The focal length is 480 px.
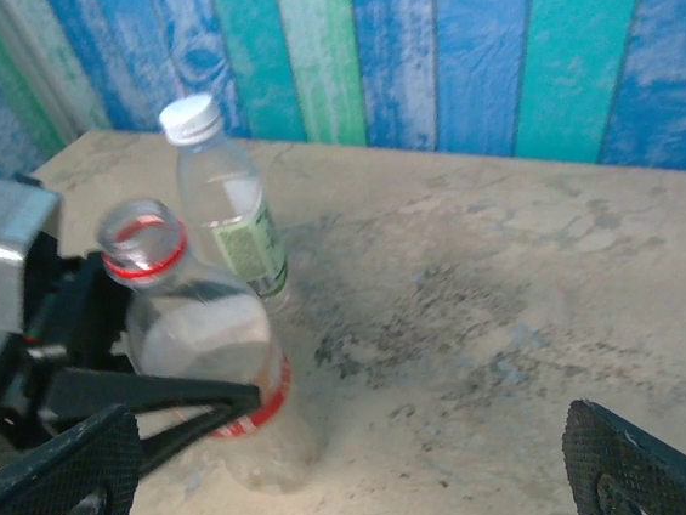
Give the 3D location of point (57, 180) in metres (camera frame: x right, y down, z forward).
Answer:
(-0.430, -0.116, 0.714)

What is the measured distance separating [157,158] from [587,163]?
1.920 feet

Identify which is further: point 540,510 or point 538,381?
point 538,381

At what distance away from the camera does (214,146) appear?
1.117 feet

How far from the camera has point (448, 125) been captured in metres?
0.59

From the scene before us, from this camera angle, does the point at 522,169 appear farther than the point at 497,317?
Yes

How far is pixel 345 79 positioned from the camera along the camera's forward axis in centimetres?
60.6

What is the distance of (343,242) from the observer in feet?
1.67

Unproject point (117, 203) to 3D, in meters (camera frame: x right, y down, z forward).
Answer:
(-0.304, -0.073, 0.639)

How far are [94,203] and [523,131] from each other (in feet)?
1.85

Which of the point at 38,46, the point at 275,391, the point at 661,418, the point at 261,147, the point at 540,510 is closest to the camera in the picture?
the point at 275,391

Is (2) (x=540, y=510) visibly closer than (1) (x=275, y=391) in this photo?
No

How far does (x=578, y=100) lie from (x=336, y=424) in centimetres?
42.5

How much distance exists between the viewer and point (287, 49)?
609 millimetres

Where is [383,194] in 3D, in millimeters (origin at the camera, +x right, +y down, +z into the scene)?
(47, -73, 558)

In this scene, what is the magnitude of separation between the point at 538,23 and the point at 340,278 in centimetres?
32.6

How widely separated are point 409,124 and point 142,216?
492 millimetres

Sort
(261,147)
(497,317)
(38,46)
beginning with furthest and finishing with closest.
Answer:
1. (38,46)
2. (261,147)
3. (497,317)

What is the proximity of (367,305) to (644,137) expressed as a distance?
359 millimetres

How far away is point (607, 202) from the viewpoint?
489 millimetres

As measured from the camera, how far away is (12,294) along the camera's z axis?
15.7cm

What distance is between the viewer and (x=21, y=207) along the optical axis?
0.534 feet

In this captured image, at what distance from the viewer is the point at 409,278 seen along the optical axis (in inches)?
17.96
